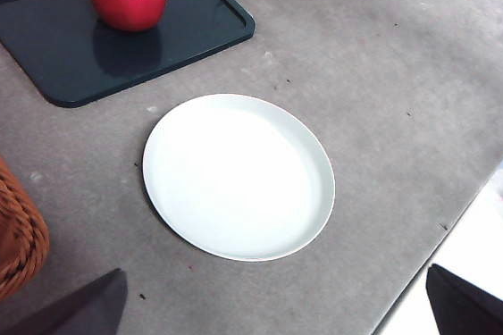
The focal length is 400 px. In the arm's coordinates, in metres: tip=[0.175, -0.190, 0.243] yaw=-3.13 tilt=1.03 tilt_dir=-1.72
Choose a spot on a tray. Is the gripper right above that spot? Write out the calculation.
Tray: pixel (79, 61)
Going straight down, the gripper lands: below the picture
Gap right in the picture ~ -0.160 m
Gap up in the picture ~ 0.295 m
Picture right, in the arm's axes = (cos(yaw), sin(yaw)) = (cos(-3.13), sin(-3.13)) = (-1.000, -0.012)
Picture up, in the arm's axes = (-sin(yaw), cos(yaw)) = (0.012, -1.000)
Move = gap right * picture right + gap up * picture up = -0.160 * (-1.000, -0.012) + 0.295 * (0.012, -1.000) = (0.164, -0.293) m
New position = tip + move = (0.175, -0.190) + (0.164, -0.293) = (0.339, -0.483) m
Distance to move = sqrt(0.164**2 + (-0.293)**2) = 0.336 m
Lined up (within 0.02 m)? 0.336 >= 0.02, so no
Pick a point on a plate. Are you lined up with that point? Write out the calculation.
Plate: pixel (238, 175)
Going straight down, the gripper lands: below the picture
Gap right in the picture ~ 0.013 m
Gap up in the picture ~ 0.196 m
Picture right, in the arm's axes = (cos(yaw), sin(yaw)) = (cos(-3.13), sin(-3.13)) = (-1.000, -0.012)
Picture up, in the arm's axes = (-sin(yaw), cos(yaw)) = (0.012, -1.000)
Move = gap right * picture right + gap up * picture up = 0.013 * (-1.000, -0.012) + 0.196 * (0.012, -1.000) = (-0.011, -0.196) m
New position = tip + move = (0.175, -0.190) + (-0.011, -0.196) = (0.164, -0.386) m
Distance to move = sqrt((-0.011)**2 + (-0.196)**2) = 0.196 m
Lined up (within 0.02 m)? 0.196 >= 0.02, so no
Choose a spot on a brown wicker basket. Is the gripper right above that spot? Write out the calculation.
Brown wicker basket: pixel (16, 228)
Going straight down, the gripper lands: below the picture
Gap right in the picture ~ -0.135 m
Gap up in the picture ~ 0.083 m
Picture right, in the arm's axes = (cos(yaw), sin(yaw)) = (cos(-3.13), sin(-3.13)) = (-1.000, -0.012)
Picture up, in the arm's axes = (-sin(yaw), cos(yaw)) = (0.012, -1.000)
Move = gap right * picture right + gap up * picture up = -0.135 * (-1.000, -0.012) + 0.083 * (0.012, -1.000) = (0.136, -0.081) m
New position = tip + move = (0.175, -0.190) + (0.136, -0.081) = (0.311, -0.271) m
Distance to move = sqrt(0.136**2 + (-0.081)**2) = 0.158 m
Lined up (within 0.02 m)? 0.158 >= 0.02, so no
